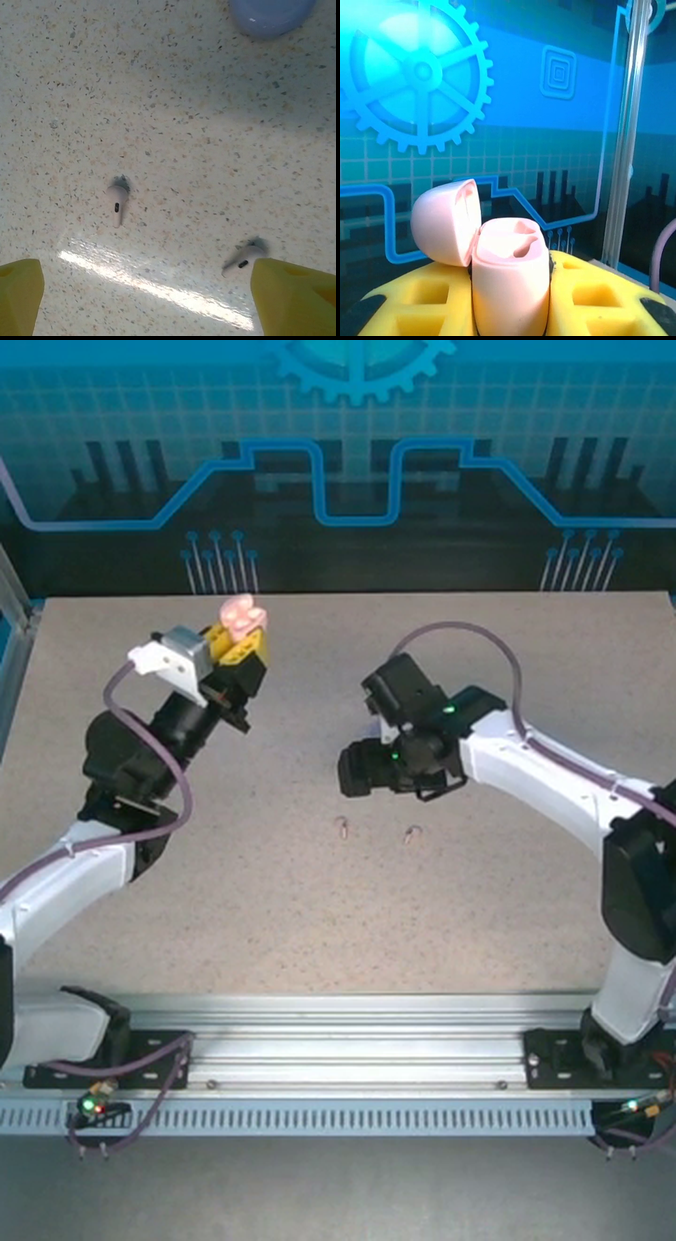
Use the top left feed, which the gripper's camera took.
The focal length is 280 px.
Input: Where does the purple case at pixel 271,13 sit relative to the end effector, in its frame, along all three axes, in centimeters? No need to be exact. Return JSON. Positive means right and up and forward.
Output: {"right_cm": 7, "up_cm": 8, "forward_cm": 12}
